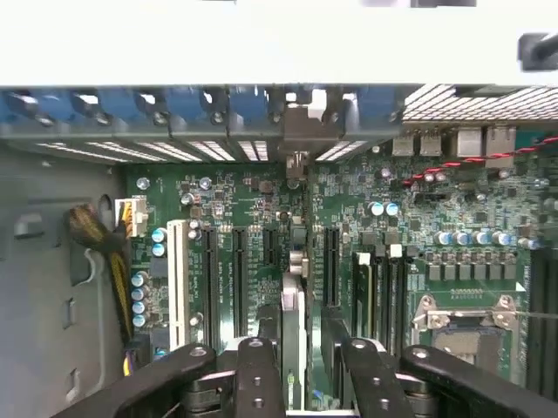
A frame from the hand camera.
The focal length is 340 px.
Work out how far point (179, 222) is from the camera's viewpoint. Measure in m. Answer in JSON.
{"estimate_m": 0.218}

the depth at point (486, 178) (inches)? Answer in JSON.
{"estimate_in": 9.1}

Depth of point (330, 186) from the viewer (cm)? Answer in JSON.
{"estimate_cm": 23.1}

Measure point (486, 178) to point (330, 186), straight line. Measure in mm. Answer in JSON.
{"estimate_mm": 107}

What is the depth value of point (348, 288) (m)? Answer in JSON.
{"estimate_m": 0.234}

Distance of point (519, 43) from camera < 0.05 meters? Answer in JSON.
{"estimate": false}

